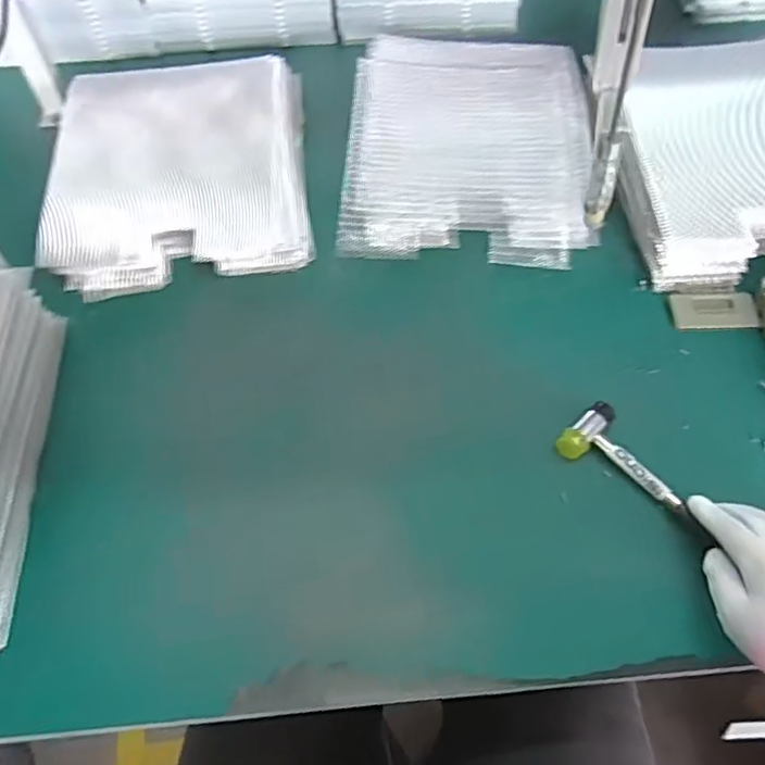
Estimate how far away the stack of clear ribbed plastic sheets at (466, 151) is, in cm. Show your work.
Endpoints: (345, 156), (591, 154)
True span ~ 29.6 cm
Apparent span = sqrt((591 - 345)**2 + (156 - 154)**2) = 246 px
Focal length ~ 630 px
Distance from the camera = focal length * true span / apparent span = 630 * 29.6 / 246 = 75.8 cm
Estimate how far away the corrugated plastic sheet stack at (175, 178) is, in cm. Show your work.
Endpoints: (36, 237), (313, 237)
True span ~ 32.9 cm
Apparent span = 313 - 36 = 277 px
Distance from the camera = focal length * true span / apparent span = 630 * 32.9 / 277 = 74.8 cm
